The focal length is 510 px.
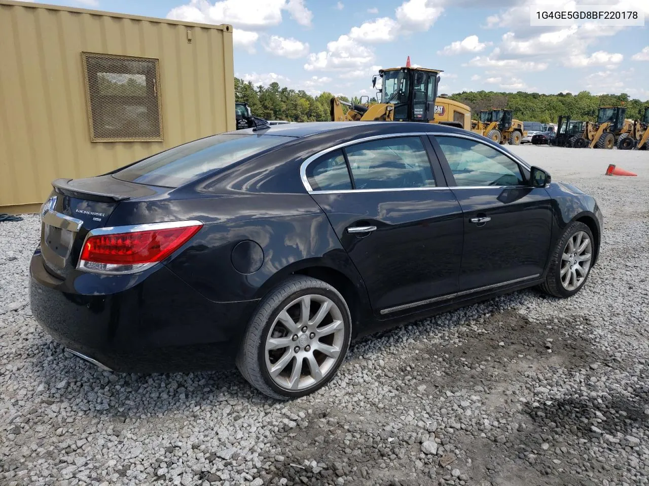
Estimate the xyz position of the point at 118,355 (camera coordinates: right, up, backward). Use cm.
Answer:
(-97, -53, -240)

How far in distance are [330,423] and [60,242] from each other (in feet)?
5.51

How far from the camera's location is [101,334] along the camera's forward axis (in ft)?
7.77

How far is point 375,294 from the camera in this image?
10.0ft

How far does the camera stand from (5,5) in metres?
7.09

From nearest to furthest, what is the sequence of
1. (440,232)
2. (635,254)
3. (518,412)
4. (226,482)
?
1. (226,482)
2. (518,412)
3. (440,232)
4. (635,254)

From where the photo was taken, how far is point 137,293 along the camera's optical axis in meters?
2.31

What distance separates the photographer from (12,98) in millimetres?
7410

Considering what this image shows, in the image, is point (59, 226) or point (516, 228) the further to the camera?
point (516, 228)

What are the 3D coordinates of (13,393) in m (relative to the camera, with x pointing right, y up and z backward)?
(-1.77, -0.86, -2.88)

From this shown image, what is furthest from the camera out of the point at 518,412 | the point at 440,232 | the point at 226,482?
the point at 440,232

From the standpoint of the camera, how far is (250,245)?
2543 millimetres

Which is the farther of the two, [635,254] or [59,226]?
[635,254]

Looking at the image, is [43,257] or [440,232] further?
[440,232]

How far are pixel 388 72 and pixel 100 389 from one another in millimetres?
16577

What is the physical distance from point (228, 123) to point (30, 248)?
4263 millimetres

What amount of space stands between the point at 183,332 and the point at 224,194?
72cm

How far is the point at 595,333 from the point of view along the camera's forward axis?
376 cm

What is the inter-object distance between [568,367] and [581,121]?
1477 inches

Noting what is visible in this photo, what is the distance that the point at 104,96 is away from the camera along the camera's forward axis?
26.2ft

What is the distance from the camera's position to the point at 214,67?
879cm

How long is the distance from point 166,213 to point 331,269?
96 cm

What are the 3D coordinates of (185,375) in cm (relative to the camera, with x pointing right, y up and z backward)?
(-86, -82, -314)
